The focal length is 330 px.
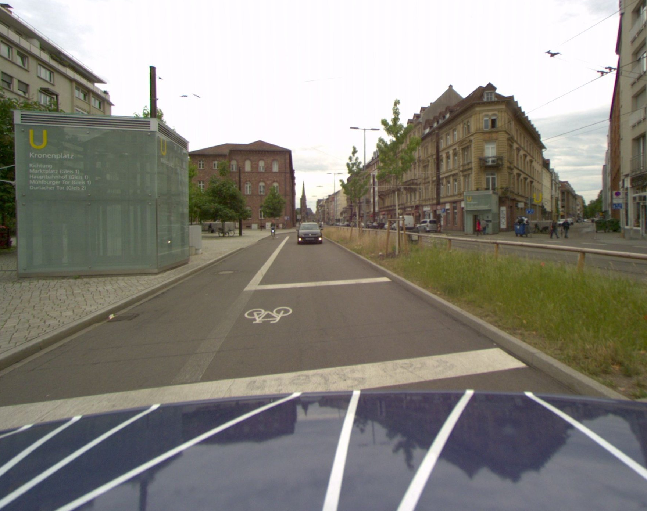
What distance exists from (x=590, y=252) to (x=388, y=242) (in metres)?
9.35

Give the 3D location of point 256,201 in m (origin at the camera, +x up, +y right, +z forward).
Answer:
(11.51, -13.73, 70.98)

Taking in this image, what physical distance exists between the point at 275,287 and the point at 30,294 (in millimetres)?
5584

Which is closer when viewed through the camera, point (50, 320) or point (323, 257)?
point (50, 320)

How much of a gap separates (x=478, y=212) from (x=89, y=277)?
106 ft

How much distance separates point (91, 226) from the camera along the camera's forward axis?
967cm

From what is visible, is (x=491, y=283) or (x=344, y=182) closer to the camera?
(x=491, y=283)

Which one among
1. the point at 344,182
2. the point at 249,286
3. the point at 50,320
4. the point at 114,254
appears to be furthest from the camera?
the point at 344,182

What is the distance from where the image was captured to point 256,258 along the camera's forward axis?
1567 cm

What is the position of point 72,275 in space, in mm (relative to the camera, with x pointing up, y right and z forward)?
(-483, -6616, 9776)

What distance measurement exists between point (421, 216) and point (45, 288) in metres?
53.6

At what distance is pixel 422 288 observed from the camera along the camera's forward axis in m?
7.12

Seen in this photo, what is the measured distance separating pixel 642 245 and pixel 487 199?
625 inches

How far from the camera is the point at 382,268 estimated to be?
10.2 metres

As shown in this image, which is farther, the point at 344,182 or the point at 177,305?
the point at 344,182

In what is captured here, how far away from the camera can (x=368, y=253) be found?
14425 millimetres

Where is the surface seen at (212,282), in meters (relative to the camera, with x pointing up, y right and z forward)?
(-0.73, -3.05, 9.90)

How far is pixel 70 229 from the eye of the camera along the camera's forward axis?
9643 mm

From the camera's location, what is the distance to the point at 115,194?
9.58m

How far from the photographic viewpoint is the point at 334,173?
49.1m

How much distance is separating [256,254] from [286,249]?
2.52m

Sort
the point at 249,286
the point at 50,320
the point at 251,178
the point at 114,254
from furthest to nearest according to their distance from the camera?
the point at 251,178 > the point at 114,254 > the point at 249,286 > the point at 50,320

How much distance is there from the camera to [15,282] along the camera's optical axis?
32.0 feet
